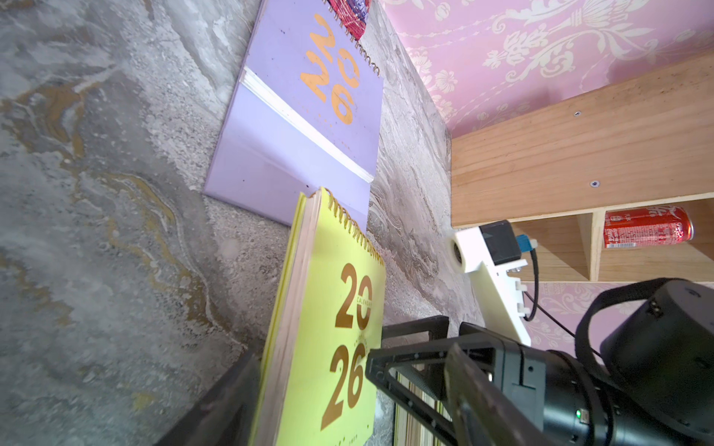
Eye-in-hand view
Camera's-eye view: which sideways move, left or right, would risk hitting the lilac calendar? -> Left
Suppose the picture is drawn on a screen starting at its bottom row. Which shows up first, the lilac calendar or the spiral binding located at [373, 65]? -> The lilac calendar
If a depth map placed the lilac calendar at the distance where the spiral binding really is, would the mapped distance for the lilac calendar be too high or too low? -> Too high
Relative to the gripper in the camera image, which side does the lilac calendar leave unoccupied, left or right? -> Right
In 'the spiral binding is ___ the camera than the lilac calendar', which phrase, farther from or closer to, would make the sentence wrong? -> Closer to
